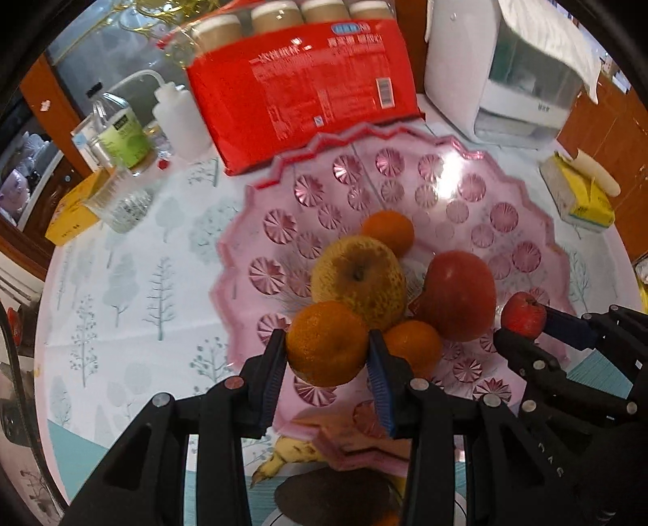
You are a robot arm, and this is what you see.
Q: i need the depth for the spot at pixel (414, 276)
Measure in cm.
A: 20.8 centimetres
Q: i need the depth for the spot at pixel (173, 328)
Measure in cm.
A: 21.0 centimetres
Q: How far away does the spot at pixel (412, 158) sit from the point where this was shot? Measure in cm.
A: 21.4 centimetres
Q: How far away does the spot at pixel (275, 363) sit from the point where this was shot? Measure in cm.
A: 9.2 centimetres
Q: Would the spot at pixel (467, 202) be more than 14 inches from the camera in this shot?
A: nope
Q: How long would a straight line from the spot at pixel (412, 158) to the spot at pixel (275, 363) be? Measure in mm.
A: 219 millimetres
